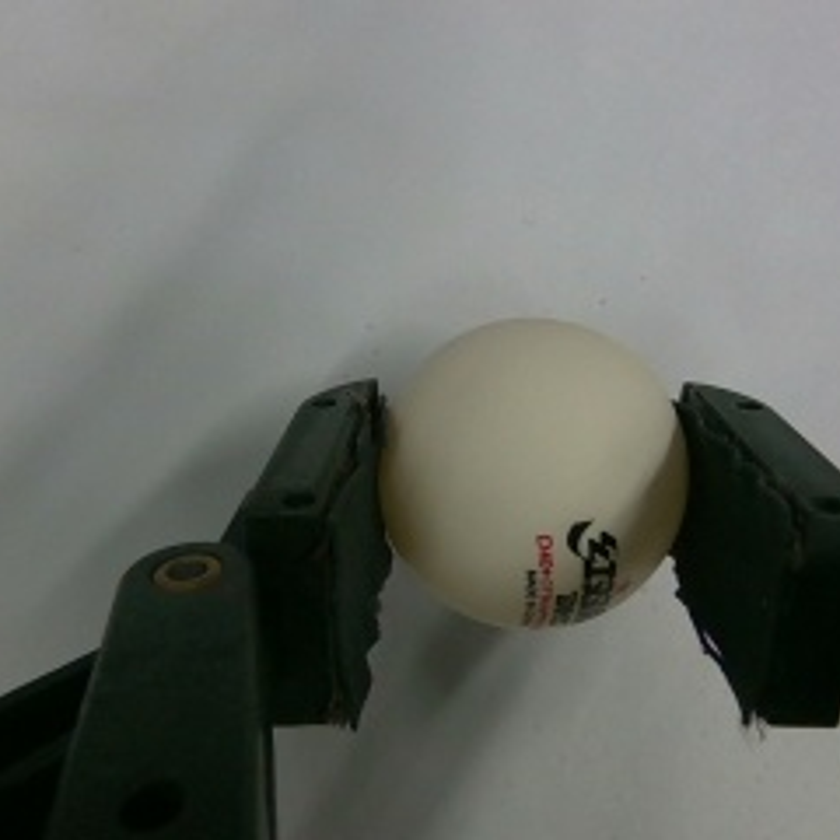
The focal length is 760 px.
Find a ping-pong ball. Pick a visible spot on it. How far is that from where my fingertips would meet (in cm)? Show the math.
Where the fingertips would meet: at (523, 470), depth ≈ 11.4 cm
Ping-pong ball: at (533, 456), depth ≈ 7.3 cm
Ahead = object depth − fingertip depth = 7.3 − 11.4 = -4.1 cm
Right of the fingertips ≈ -0.2 cm
Down from the fingertips ≈ -0.4 cm
Straight-line distance = √(ahead² + right² + down²) = √((-4.1)² + (-0.2)² + (-0.4)²) = 4.1 cm
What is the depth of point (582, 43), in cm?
14.0
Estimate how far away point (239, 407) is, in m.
0.124
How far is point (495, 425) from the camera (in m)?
0.074
